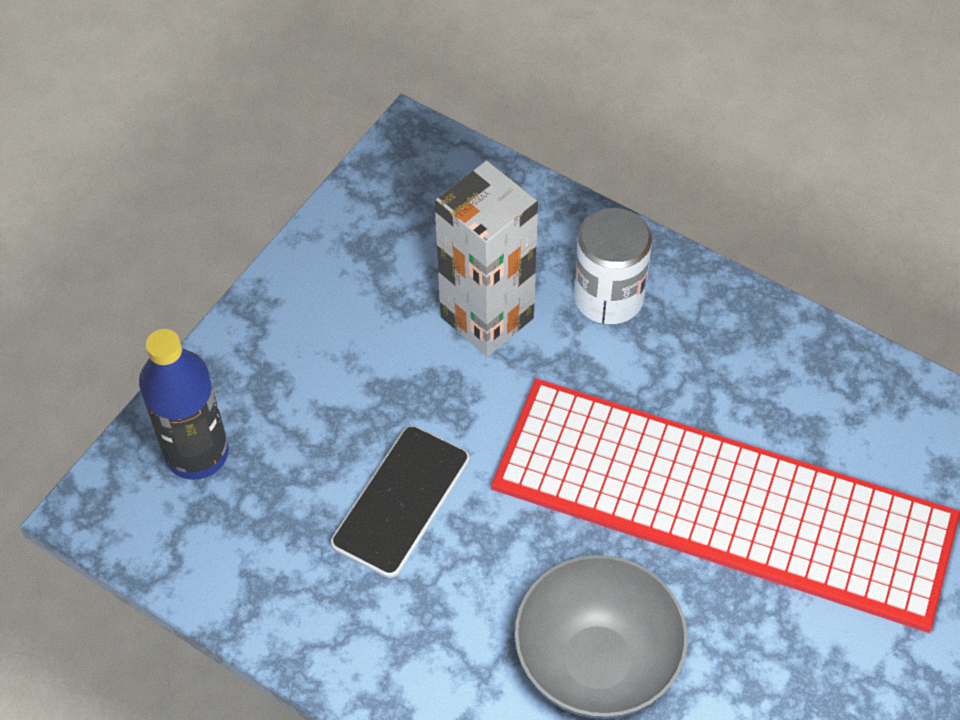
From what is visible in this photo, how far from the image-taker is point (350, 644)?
157.4 centimetres

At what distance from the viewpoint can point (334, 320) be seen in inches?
69.46

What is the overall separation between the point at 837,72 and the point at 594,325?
1187mm

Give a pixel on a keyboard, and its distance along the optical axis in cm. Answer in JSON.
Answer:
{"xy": [730, 503], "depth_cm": 162.9}

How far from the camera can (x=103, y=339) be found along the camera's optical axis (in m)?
2.500

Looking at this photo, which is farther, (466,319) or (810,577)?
(466,319)

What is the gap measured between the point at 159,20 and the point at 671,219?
0.930 metres

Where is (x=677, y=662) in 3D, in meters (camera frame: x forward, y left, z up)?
(1.512, -0.176, -0.270)

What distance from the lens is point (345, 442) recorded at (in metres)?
1.688

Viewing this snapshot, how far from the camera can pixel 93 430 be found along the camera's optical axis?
7.936ft

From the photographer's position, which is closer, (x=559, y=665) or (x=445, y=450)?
(x=559, y=665)

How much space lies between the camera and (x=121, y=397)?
96.35 inches

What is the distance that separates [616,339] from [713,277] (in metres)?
0.131

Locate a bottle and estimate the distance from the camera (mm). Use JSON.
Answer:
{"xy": [182, 408], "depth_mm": 1552}

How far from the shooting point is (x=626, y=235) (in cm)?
168.3

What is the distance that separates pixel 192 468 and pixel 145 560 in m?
0.099

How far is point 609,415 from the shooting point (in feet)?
5.529

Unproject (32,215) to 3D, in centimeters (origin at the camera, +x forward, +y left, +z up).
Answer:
(262.1, 69.3, 22.4)

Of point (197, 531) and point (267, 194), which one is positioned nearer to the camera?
point (197, 531)
